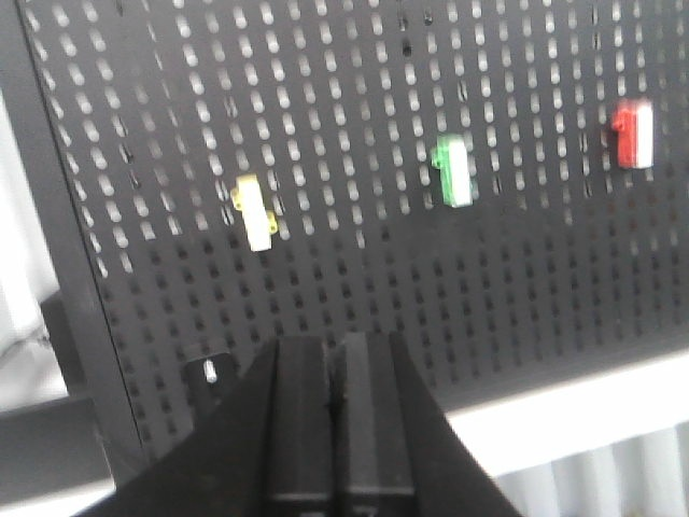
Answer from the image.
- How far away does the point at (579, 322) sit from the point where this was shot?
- 378 millimeters.
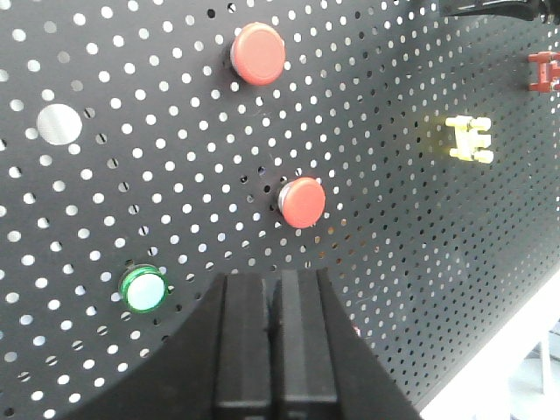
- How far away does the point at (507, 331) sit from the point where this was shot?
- 582 millimeters.
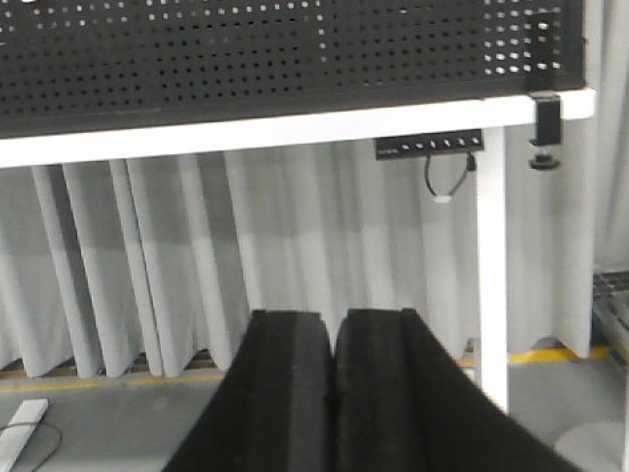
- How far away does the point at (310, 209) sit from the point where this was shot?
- 1552 millimeters.
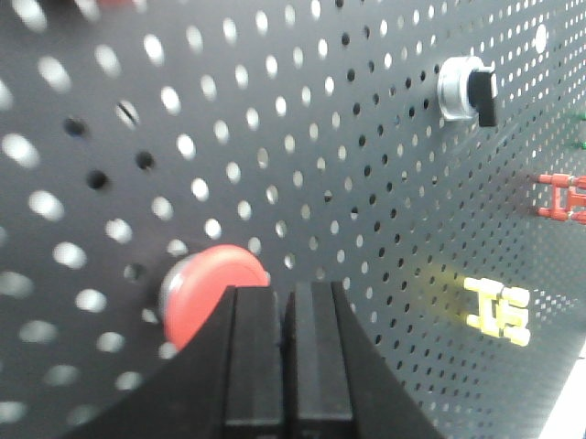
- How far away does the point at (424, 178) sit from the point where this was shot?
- 270 millimeters.
